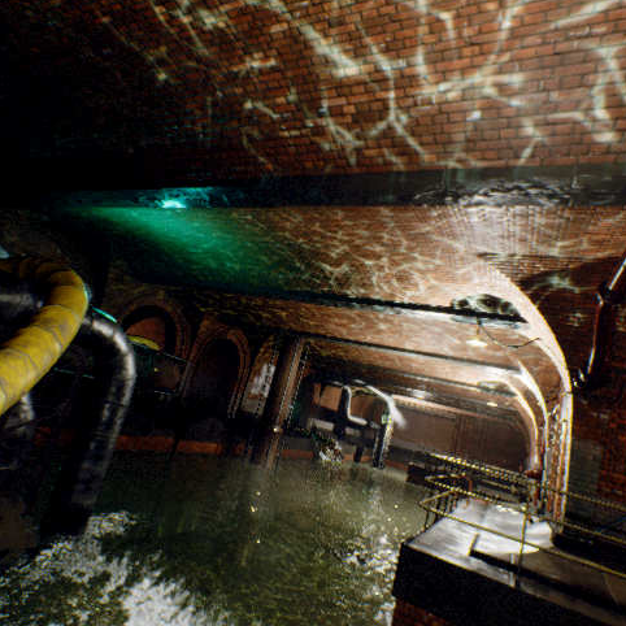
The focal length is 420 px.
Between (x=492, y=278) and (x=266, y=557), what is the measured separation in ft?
54.3

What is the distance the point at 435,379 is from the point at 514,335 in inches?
310

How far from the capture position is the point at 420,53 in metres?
3.78

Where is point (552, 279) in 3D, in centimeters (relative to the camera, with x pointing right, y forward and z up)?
(402, 713, 55)

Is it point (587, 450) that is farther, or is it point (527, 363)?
point (527, 363)

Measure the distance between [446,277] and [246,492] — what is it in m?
13.4

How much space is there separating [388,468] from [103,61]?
40.4m

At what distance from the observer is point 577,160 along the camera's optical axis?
13.7 feet

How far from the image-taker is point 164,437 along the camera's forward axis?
49.5 feet

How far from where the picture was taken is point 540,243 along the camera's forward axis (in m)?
6.44

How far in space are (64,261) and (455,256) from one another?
11904mm

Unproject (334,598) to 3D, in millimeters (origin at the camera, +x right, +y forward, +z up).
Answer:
(850, 16854, -11573)

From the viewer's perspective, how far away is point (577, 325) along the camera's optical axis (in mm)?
7410

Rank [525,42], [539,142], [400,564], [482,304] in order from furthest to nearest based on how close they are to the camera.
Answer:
[482,304], [400,564], [539,142], [525,42]

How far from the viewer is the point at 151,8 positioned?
4051mm

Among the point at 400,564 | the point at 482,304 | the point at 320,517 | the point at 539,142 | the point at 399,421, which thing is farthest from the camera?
the point at 399,421

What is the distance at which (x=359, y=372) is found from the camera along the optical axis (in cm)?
2489

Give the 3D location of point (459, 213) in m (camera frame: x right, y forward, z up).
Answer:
(2.03, 5.88, 1.39)

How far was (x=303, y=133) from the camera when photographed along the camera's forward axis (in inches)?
197

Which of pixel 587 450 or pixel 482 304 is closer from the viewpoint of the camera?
pixel 587 450

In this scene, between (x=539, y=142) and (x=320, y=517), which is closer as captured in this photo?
(x=539, y=142)

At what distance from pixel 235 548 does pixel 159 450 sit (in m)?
5.58

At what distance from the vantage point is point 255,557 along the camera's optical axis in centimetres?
1795
